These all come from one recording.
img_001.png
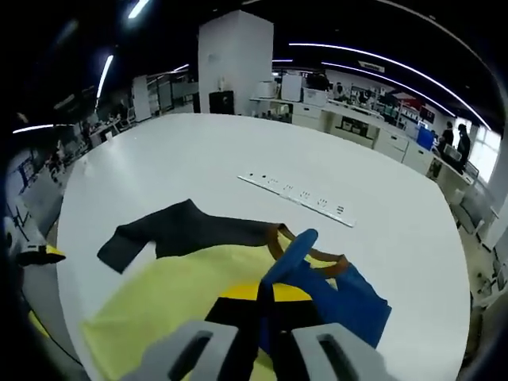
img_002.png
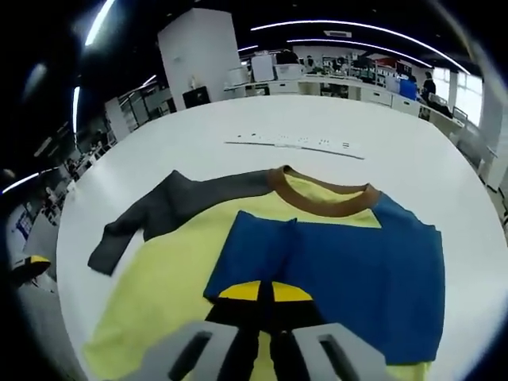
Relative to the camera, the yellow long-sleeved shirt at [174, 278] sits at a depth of 140 millimetres.
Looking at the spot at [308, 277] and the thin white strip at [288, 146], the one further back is the thin white strip at [288, 146].
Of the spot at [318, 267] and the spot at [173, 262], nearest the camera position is the spot at [318, 267].
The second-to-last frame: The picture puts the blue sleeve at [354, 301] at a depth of 179 millimetres.
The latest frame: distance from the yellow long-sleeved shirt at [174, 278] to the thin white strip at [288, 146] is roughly 279 millimetres
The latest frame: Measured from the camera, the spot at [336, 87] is 3071 millimetres away.
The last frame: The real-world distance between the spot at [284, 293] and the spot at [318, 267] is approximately 50 millimetres.
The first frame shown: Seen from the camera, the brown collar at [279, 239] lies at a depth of 264 millimetres.
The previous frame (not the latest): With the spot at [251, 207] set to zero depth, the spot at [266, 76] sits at 1918 millimetres.
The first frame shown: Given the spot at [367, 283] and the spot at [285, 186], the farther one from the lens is the spot at [285, 186].
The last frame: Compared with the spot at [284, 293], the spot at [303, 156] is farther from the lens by 178 millimetres.
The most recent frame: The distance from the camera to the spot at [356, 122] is 372 millimetres.
